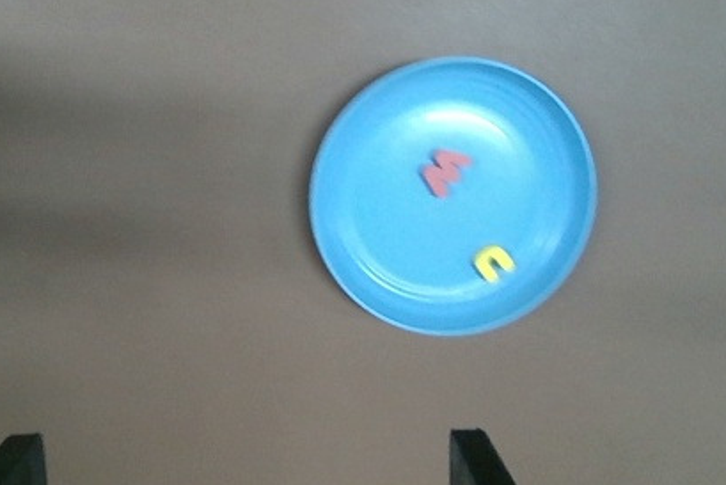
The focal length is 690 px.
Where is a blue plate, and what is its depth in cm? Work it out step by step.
Location: (455, 192)
Edges: (309, 196), (595, 196)
Apparent size = 595 − 309 = 286 px
Physical size ≈ 19.9 cm
Depth = focal length × physical size / apparent size = 690 × 19.9 / 286 = 48.0 cm
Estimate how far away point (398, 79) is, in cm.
46.7
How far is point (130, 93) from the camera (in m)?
0.487
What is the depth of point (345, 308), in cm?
51.9
